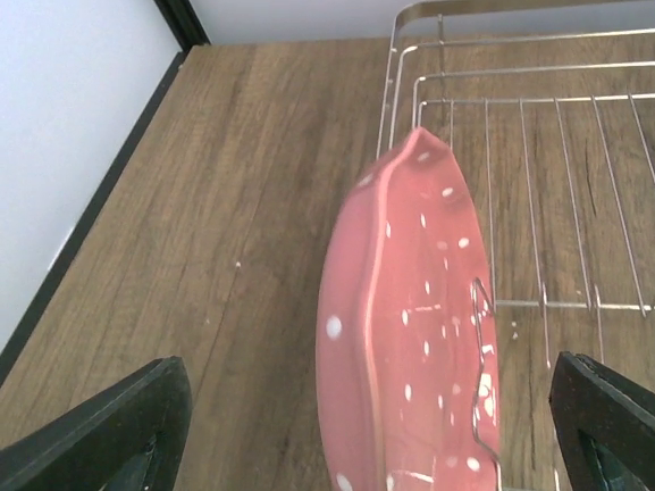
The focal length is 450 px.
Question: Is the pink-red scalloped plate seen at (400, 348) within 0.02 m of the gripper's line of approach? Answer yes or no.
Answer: no

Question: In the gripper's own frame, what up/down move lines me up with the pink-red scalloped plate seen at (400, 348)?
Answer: down by 4.7 cm

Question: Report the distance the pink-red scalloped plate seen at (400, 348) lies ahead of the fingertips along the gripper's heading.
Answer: 6.6 cm

